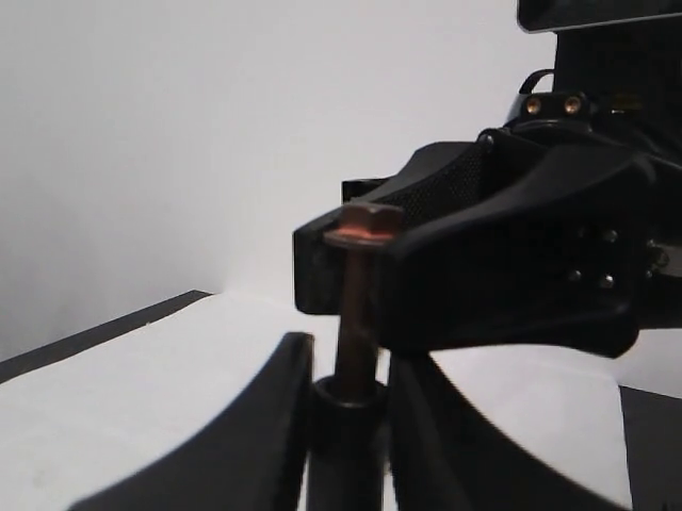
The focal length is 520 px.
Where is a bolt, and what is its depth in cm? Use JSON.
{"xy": [368, 226], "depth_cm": 10.8}
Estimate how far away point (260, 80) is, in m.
0.787
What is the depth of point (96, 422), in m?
0.500
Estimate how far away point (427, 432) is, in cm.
7.9
